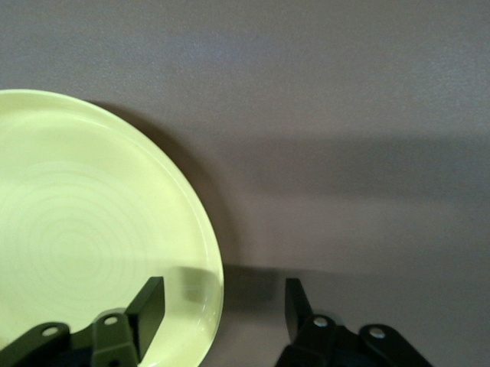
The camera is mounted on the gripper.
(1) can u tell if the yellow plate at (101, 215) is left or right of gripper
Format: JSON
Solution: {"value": "left"}
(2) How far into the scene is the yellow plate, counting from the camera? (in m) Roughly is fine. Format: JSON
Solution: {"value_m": 0.16}
